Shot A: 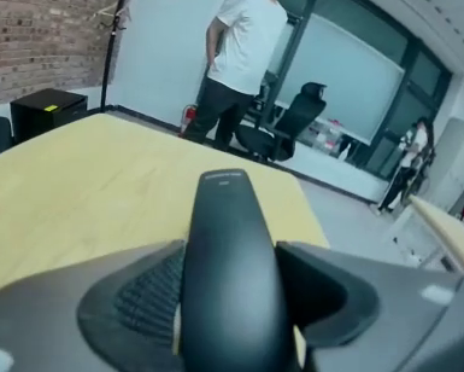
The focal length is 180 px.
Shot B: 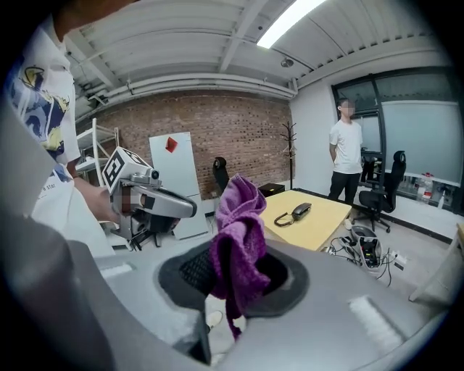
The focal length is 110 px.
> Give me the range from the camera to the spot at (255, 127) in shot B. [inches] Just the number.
87.6
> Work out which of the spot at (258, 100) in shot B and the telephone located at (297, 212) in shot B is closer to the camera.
telephone located at (297, 212) in shot B
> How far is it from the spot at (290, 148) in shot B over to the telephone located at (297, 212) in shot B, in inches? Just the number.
79.9
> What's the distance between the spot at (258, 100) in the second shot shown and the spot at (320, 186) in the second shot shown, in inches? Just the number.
98.1
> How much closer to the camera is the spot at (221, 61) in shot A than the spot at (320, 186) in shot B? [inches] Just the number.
52.3
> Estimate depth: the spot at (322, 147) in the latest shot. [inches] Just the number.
78.4
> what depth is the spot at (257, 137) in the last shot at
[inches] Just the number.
90.2
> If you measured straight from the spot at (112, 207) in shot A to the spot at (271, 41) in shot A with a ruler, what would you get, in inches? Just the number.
48.1
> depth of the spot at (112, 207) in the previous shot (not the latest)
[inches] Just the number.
8.8
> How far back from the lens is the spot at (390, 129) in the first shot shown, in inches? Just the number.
85.8
